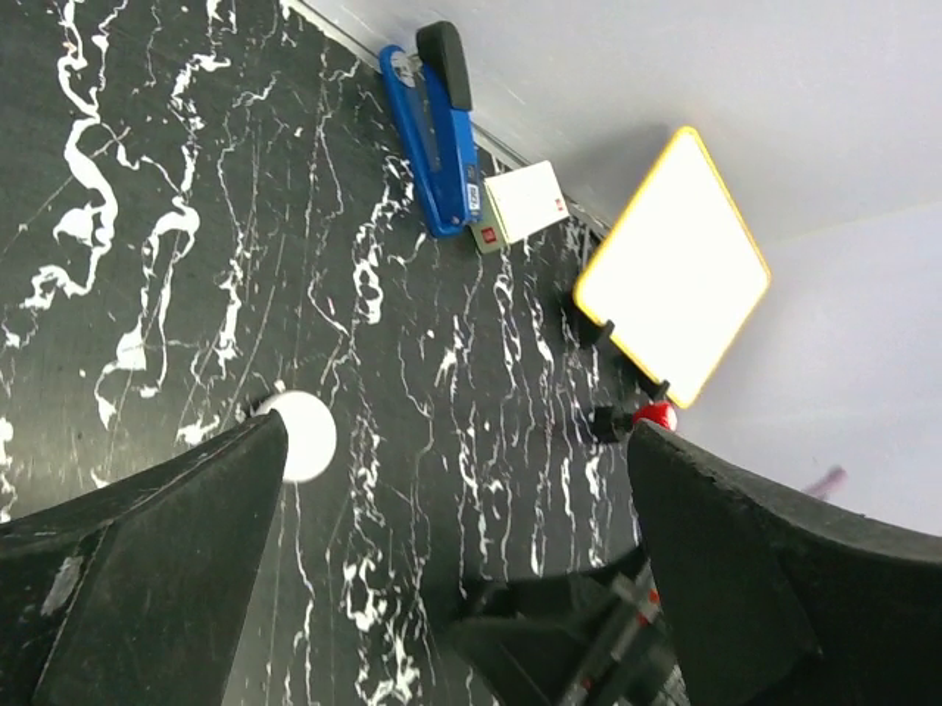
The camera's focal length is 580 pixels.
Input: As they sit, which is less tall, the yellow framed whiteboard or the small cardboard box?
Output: The small cardboard box.
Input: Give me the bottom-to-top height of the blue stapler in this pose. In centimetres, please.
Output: Roughly 5.7cm.
